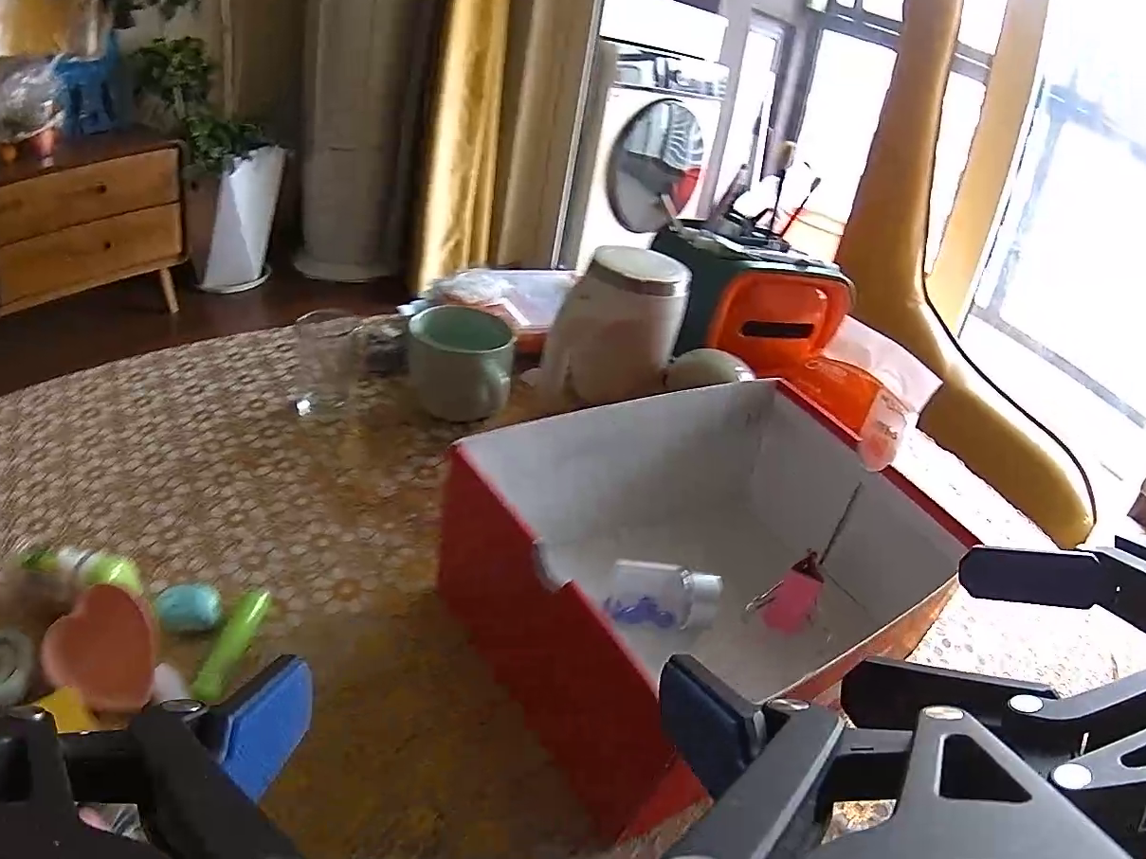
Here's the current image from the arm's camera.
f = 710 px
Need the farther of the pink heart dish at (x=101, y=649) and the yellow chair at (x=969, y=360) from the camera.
the yellow chair
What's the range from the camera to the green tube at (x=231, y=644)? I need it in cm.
37.3 centimeters
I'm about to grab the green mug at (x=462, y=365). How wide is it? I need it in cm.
8.5 centimeters
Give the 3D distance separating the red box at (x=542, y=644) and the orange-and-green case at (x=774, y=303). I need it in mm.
461 millimeters
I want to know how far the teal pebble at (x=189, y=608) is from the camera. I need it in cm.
38.3 centimeters
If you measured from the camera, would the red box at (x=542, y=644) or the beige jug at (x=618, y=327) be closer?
the red box
